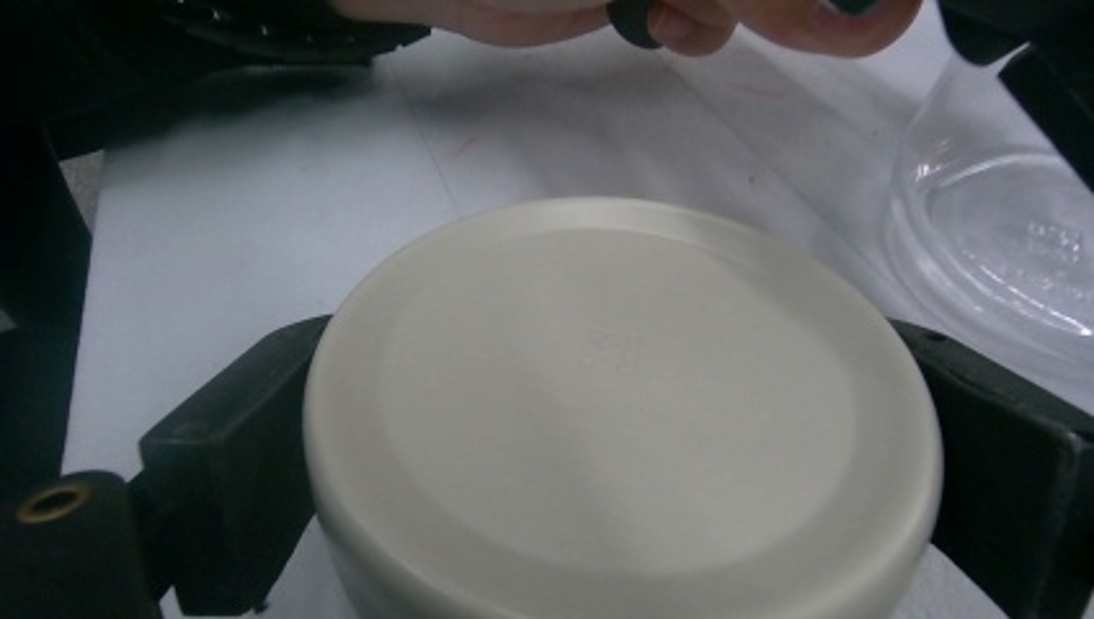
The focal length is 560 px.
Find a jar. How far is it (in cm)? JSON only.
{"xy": [1007, 246], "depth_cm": 14.6}
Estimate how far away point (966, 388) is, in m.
0.068
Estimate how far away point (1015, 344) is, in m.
0.129
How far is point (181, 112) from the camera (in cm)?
20.7
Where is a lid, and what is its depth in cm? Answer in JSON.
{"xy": [620, 416], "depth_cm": 6.6}
